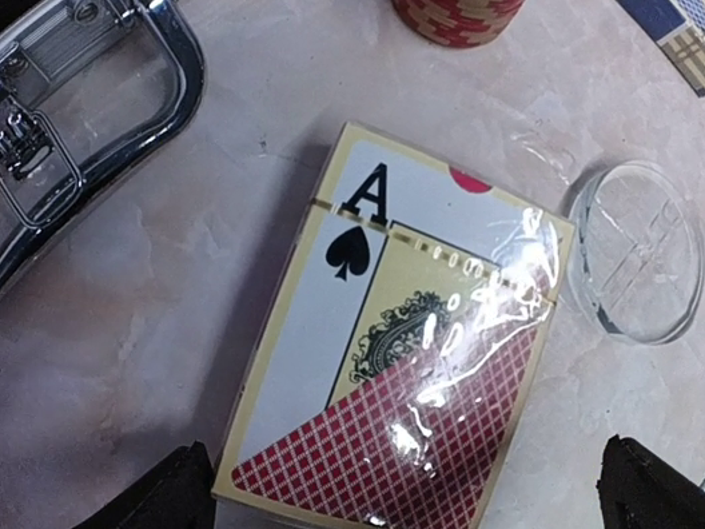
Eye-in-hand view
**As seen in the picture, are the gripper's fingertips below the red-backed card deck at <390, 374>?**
Yes.

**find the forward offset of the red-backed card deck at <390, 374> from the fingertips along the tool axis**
Estimated 0.6 inches.

